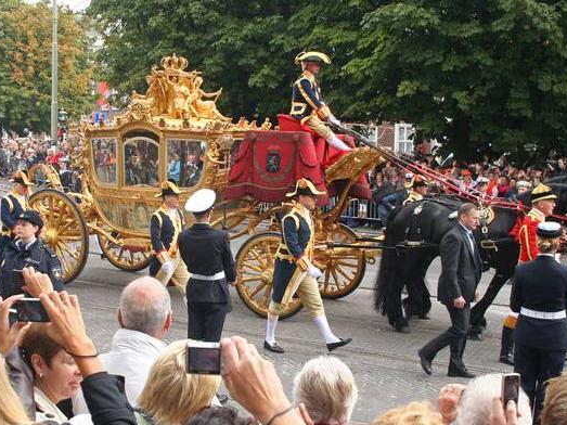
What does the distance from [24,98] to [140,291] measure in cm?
4741

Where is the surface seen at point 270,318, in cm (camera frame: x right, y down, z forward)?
(-13, 109, 966)

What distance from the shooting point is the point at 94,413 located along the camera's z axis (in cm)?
319

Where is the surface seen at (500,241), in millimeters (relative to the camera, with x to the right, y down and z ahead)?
(2450, 325, 10629)

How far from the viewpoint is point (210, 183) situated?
12204 mm

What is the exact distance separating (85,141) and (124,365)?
9.53 metres

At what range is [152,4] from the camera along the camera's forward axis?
27136 mm

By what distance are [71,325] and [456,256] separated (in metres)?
6.15

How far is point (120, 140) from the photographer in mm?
12785

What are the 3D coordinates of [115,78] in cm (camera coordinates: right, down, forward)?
(-540, -430, 2986)

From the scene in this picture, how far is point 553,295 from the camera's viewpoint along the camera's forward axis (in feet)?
23.3

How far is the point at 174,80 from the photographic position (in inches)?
499

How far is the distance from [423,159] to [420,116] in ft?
4.79

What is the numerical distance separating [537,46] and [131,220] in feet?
36.8

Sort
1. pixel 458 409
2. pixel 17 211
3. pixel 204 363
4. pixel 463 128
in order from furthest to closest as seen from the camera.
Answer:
pixel 463 128 > pixel 17 211 > pixel 458 409 > pixel 204 363

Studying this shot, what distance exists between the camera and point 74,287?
43.1 ft

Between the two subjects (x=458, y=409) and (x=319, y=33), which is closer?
(x=458, y=409)

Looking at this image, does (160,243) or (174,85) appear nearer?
(160,243)

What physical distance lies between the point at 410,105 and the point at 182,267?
40.6ft

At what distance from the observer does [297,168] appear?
11400 millimetres

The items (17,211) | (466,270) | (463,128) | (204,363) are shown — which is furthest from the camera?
(463,128)

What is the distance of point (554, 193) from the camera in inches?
422

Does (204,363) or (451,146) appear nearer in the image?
(204,363)
